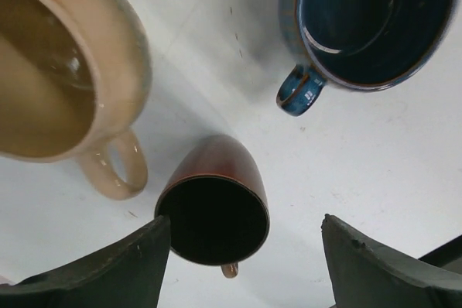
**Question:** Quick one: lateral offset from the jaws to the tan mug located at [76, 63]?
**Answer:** 11.6 cm left

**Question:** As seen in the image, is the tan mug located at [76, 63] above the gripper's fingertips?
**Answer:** yes

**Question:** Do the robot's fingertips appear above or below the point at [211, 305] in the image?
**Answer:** above

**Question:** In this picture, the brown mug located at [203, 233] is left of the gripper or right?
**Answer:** left

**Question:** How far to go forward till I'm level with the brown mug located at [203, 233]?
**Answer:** ~2.5 cm

